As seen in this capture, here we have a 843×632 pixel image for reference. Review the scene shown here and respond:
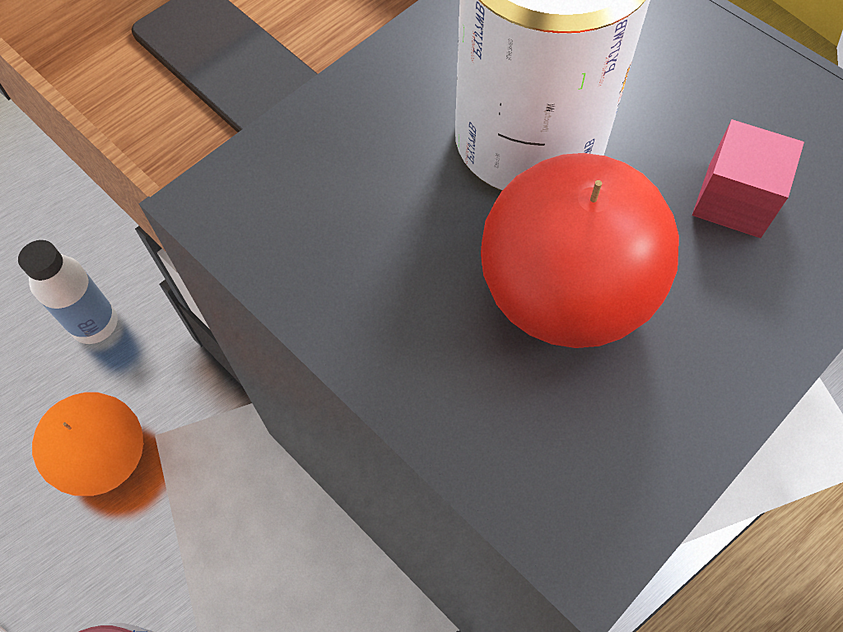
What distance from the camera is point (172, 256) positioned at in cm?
41.9

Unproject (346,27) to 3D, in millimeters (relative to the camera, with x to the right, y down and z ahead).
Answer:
(-55, -210, 587)

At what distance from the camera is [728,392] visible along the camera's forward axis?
0.339m

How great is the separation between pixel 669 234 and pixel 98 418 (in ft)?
1.591

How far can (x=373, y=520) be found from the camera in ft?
1.814

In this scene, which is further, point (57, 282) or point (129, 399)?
point (129, 399)

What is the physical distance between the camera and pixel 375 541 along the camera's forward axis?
2.090ft

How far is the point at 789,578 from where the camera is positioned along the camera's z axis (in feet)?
5.011

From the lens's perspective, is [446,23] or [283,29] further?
[283,29]

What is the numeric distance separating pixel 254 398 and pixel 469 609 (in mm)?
216

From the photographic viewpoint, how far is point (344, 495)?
583 millimetres

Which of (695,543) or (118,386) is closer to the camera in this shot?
(695,543)

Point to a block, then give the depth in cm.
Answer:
(748,178), 34.9 cm

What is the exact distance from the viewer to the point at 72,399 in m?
0.638

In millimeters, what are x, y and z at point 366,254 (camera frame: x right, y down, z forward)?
(-25, -28, 372)

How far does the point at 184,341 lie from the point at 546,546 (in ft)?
1.654

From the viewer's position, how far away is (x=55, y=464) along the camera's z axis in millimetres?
615

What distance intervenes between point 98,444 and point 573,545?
0.435 metres
